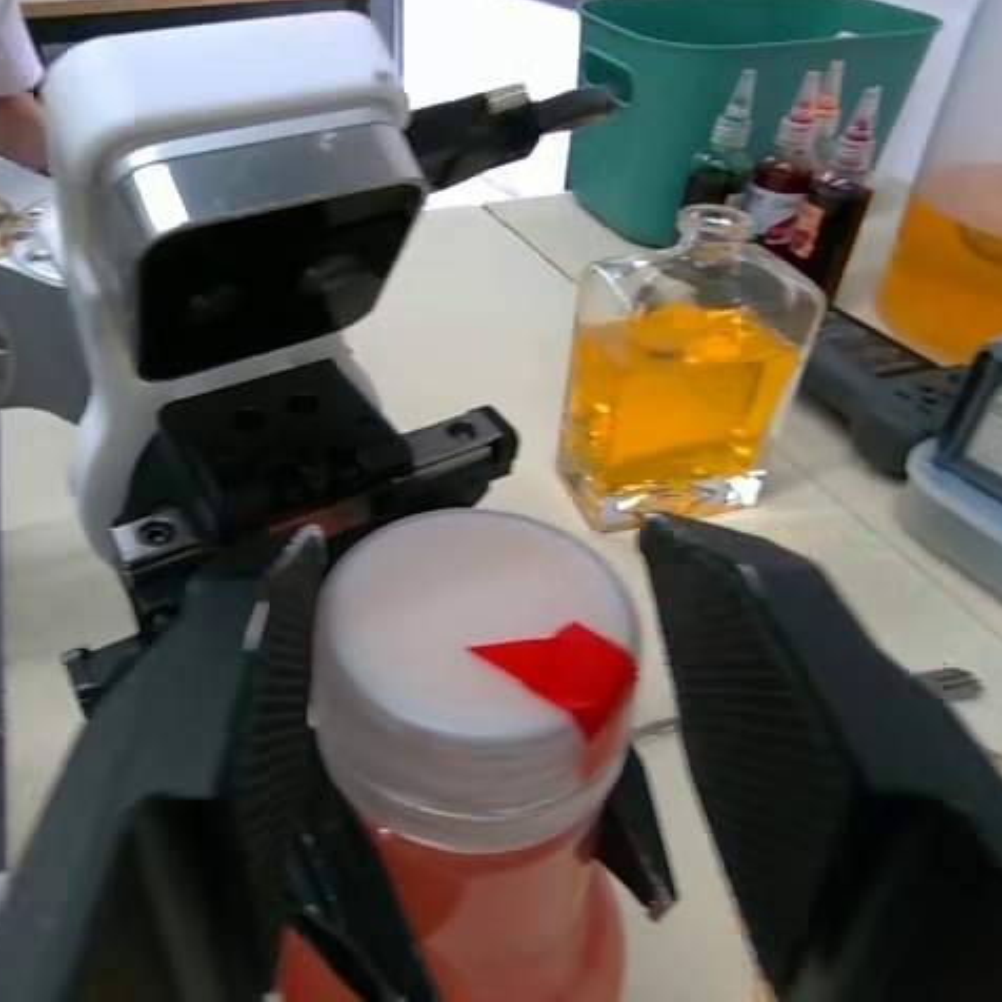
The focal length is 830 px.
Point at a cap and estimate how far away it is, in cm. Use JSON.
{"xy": [468, 668], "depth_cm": 9.2}
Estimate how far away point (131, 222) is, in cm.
9.7
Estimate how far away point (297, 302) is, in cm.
12.8
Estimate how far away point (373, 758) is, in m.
0.092
